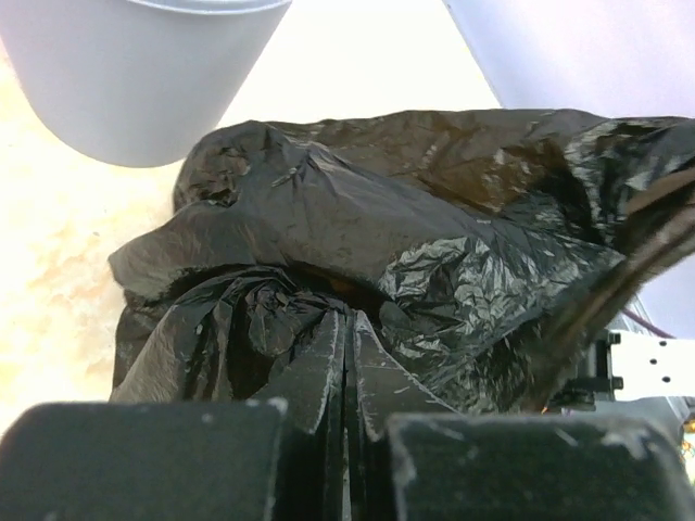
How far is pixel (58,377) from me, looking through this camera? 401 millimeters
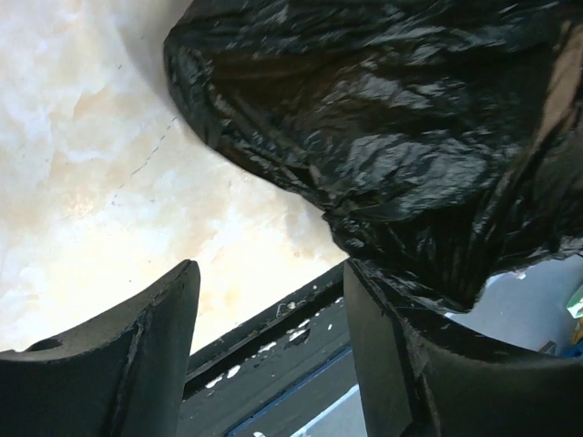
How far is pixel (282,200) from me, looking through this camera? 274 millimeters
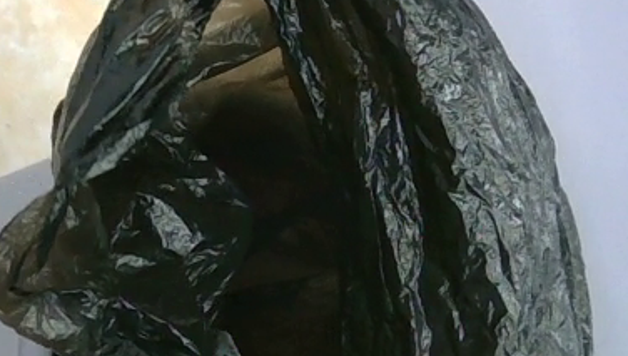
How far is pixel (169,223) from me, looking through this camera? 127 millimeters
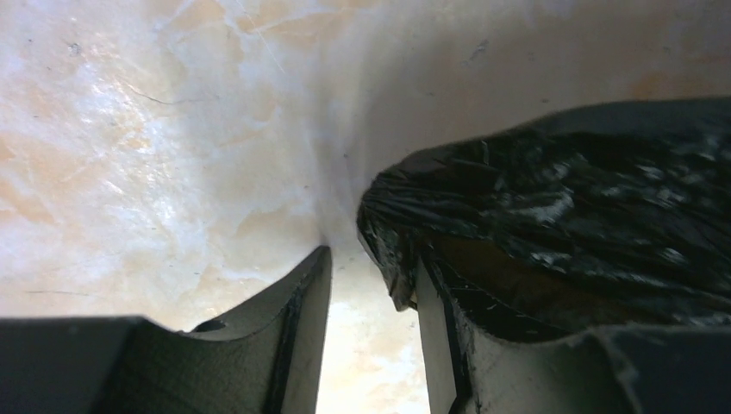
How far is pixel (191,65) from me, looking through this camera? 113 millimeters
